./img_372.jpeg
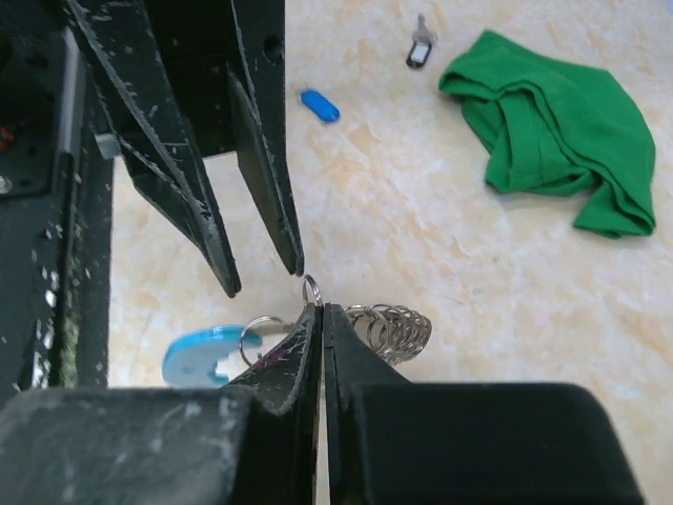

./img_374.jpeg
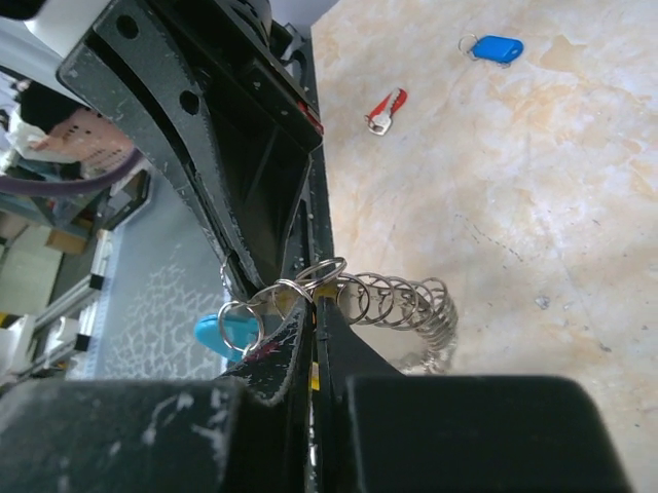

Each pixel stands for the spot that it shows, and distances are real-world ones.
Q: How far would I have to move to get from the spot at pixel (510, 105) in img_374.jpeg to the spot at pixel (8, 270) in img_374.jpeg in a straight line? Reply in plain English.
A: Just about 4368 millimeters.
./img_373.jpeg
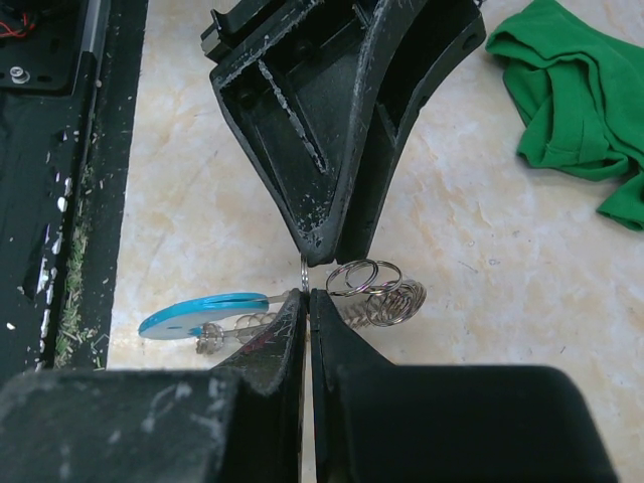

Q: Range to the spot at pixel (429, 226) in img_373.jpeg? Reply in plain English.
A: About 345 millimeters.
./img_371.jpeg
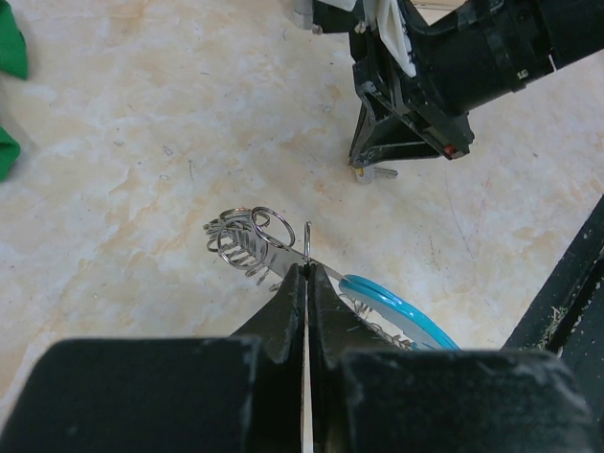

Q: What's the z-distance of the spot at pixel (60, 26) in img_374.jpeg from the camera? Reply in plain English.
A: 145 millimeters, roughly.
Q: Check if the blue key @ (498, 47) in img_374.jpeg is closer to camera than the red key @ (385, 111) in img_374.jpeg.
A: yes
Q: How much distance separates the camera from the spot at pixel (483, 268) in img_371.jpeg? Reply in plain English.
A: It's about 340 millimeters away.
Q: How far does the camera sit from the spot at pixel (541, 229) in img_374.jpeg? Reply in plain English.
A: Maybe 279 millimeters.
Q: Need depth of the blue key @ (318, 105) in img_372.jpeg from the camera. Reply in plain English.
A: 428 millimeters from the camera.
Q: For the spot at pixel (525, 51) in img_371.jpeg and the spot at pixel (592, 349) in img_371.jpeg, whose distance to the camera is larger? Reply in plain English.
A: The spot at pixel (592, 349) in img_371.jpeg is farther.
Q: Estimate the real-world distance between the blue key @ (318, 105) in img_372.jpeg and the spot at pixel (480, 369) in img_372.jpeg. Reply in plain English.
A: They're about 300 millimeters apart.
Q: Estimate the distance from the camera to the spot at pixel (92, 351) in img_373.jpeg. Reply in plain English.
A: Depth: 289 millimeters.
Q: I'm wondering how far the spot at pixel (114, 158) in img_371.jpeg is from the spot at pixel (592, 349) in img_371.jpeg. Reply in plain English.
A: I get 444 millimeters.
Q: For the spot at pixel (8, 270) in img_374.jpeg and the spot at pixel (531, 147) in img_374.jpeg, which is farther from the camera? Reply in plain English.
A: My answer is the spot at pixel (8, 270) in img_374.jpeg.
